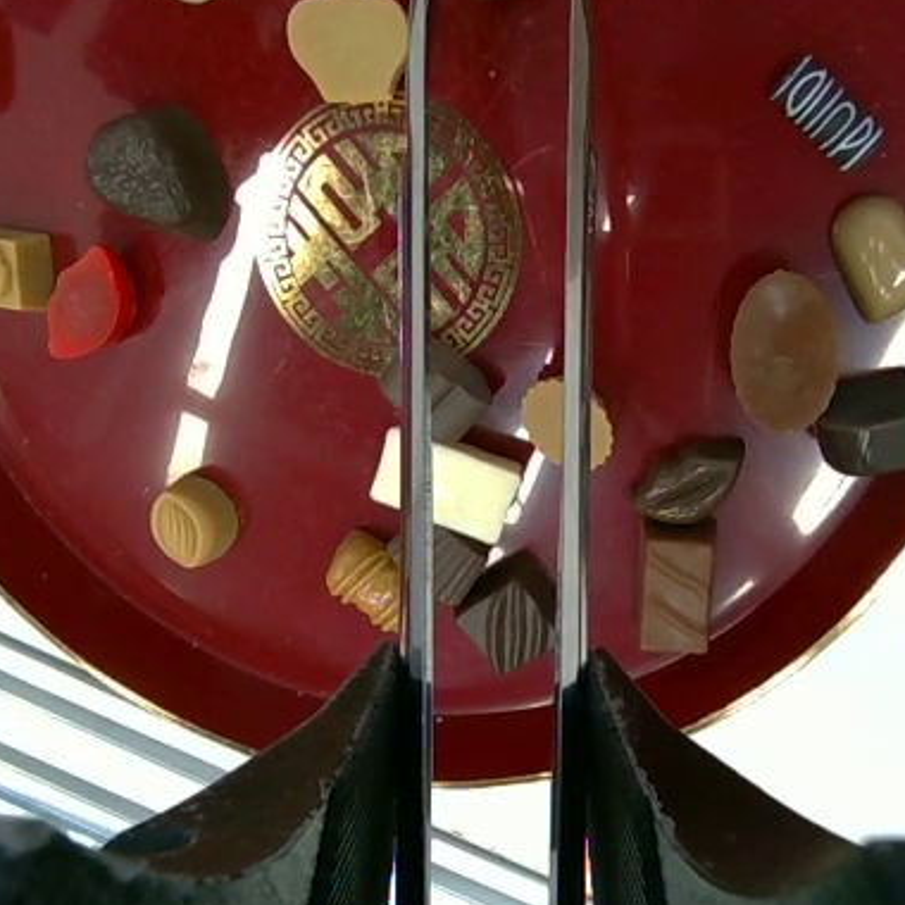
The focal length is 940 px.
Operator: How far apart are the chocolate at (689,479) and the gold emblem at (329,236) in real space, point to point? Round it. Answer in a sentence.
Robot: A straight line from the chocolate at (689,479) to the gold emblem at (329,236) would be 0.11 meters long.
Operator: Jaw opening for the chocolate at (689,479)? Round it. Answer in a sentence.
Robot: Measured across, the chocolate at (689,479) comes to 0.02 meters.
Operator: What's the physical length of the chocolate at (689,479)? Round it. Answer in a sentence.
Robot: Physically, the chocolate at (689,479) is about 0.03 meters in length.
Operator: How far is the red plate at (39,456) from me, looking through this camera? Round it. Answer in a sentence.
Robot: In camera coordinates, the red plate at (39,456) has a depth of 0.28 meters.
